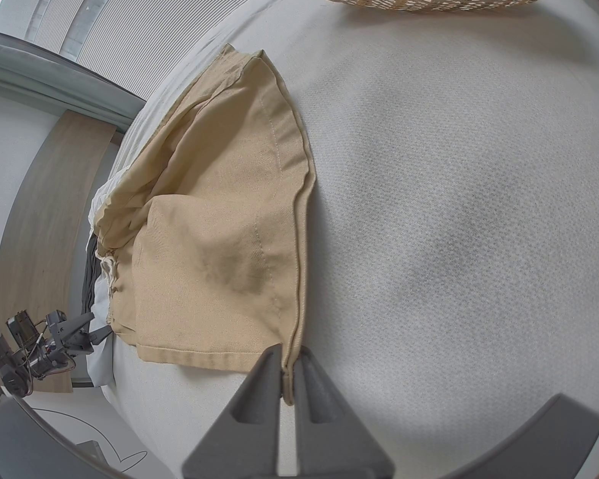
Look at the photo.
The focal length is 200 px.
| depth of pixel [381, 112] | 3.5 inches |
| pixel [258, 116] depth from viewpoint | 5.0 inches |
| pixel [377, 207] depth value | 3.4 inches |
